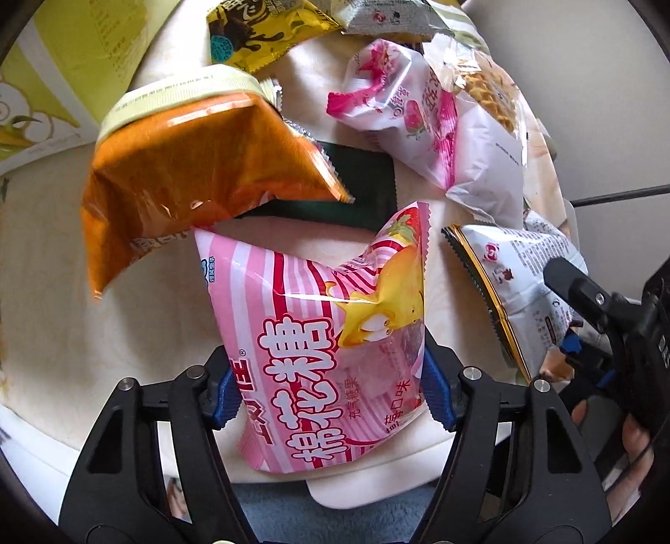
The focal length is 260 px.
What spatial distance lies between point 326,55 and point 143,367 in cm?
23.8

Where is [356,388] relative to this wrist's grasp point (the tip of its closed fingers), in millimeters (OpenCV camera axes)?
(8, 10, -52)

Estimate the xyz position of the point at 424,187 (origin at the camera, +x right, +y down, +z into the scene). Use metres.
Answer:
(0.060, -0.047, 0.161)

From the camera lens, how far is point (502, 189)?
5.71 inches

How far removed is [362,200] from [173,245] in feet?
0.35

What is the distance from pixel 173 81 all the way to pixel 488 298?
18.8cm

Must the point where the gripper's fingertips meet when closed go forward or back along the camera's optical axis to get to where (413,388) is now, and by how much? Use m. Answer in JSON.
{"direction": "back", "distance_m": 0.043}

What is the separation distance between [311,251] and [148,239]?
0.08 meters

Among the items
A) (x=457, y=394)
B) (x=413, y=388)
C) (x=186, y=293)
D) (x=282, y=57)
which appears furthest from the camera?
(x=282, y=57)

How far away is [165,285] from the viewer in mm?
112

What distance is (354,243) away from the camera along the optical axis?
0.14 meters

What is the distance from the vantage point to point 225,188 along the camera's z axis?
83 millimetres

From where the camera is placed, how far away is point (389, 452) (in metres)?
0.13

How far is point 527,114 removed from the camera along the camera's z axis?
0.21m

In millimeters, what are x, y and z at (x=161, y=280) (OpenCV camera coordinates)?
(-90, 12, 112)

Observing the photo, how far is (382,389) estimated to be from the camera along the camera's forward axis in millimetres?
82

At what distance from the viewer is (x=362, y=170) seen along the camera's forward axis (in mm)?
144

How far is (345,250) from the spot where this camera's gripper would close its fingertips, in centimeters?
4.0

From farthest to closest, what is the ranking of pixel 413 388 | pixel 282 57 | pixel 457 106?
pixel 457 106, pixel 282 57, pixel 413 388

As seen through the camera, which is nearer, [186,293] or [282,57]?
[186,293]

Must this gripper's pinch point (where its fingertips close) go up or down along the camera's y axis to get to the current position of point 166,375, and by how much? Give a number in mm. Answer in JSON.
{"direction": "down", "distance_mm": 29}

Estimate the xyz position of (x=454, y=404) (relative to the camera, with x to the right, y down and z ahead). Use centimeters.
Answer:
(3.7, 4.6, 6.4)

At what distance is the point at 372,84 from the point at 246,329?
0.14 m

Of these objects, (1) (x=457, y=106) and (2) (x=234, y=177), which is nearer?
(2) (x=234, y=177)

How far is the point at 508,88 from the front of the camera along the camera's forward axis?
0.22m

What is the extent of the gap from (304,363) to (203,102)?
90 mm
